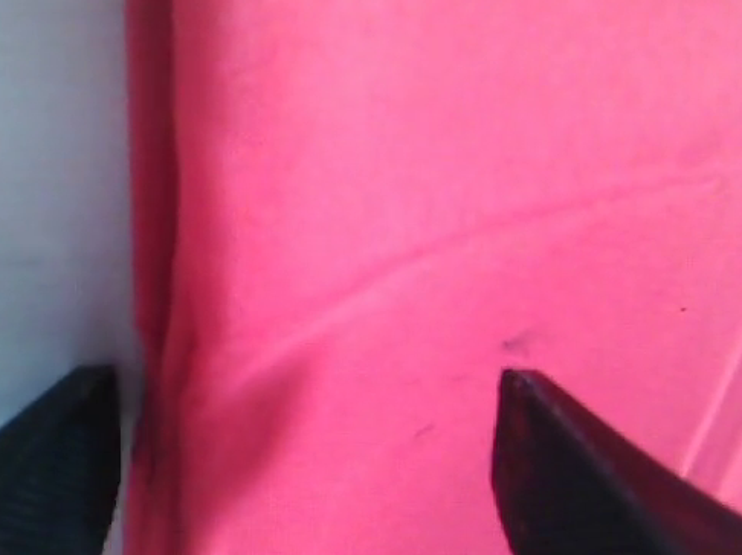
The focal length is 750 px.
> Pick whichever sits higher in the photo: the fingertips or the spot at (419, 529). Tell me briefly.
In the photo, the fingertips appear higher than the spot at (419, 529).
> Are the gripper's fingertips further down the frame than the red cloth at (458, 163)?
Yes.
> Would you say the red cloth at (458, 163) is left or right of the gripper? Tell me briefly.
Pretty sure it's right.
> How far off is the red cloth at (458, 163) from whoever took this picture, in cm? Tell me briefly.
Looks like 14.7 cm.
